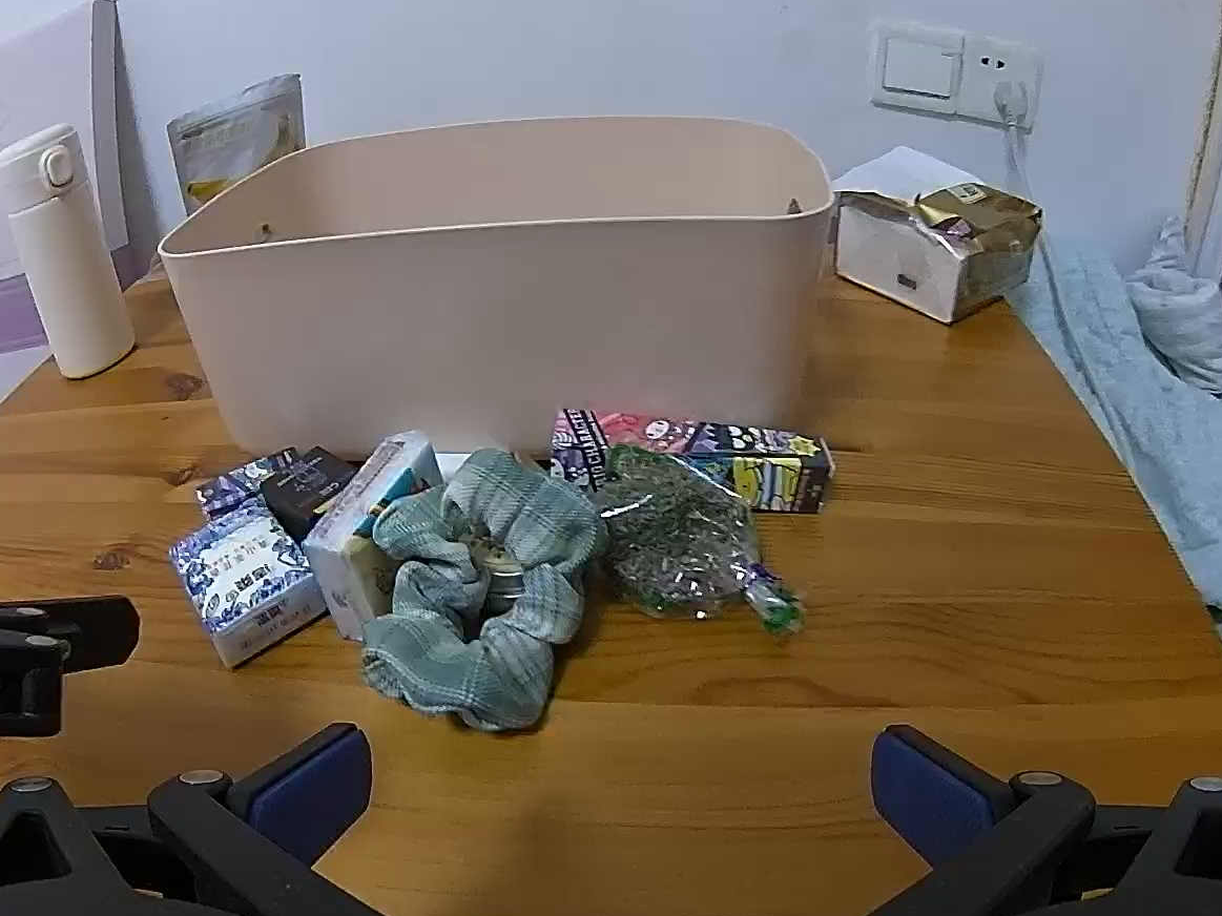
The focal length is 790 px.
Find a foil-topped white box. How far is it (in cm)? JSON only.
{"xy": [937, 254], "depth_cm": 44.5}
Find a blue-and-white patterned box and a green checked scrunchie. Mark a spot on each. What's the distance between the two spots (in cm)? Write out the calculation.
Blue-and-white patterned box: at (246, 584), depth ≈ 26.7 cm
Green checked scrunchie: at (482, 589), depth ≈ 25.8 cm
Offset in the image plane ≈ 9.4 cm
Depth offset = 26.7 − 25.8 = 0.9 cm
Straight-line distance = √(offset in the image plane² + depth offset²) = √(9.4² + 0.9²) = 9.4 cm
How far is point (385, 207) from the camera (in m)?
0.45
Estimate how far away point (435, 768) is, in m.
0.24
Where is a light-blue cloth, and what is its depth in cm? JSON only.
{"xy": [1164, 399], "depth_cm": 48.0}
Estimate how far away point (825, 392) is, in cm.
40.0
